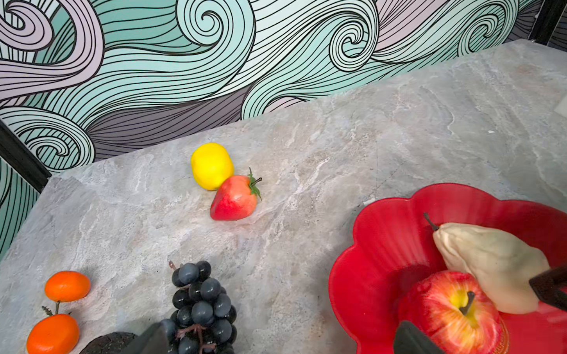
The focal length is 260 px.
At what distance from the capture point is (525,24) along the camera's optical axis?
2.110ft

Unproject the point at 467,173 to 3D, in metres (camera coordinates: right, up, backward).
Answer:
(0.259, 0.004, -0.373)

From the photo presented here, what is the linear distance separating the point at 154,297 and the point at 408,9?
67.0 centimetres

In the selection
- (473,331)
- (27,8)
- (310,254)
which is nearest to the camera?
(473,331)

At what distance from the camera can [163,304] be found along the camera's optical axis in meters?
0.309

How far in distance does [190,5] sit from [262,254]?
41.4cm

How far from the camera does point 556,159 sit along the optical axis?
0.366 metres

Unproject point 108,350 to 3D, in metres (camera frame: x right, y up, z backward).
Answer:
(-0.153, -0.142, -0.226)

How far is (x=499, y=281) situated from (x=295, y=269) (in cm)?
19.2

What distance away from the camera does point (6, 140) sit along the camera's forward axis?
19.30 inches

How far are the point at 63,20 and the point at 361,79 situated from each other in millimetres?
575

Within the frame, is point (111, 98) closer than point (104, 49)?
No

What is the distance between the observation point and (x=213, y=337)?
234 millimetres

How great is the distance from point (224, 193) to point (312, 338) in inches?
7.75

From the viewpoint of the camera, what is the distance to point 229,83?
551 mm

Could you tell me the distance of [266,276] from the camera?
31.3 centimetres

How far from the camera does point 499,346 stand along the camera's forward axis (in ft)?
0.756

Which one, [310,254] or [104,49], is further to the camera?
[104,49]

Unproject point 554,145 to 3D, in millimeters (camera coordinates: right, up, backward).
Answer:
(393, 43, -385)

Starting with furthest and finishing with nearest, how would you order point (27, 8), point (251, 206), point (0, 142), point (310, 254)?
1. point (0, 142)
2. point (27, 8)
3. point (251, 206)
4. point (310, 254)

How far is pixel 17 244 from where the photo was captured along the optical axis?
0.425 meters

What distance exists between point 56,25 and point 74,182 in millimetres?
264

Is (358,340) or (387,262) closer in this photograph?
(358,340)
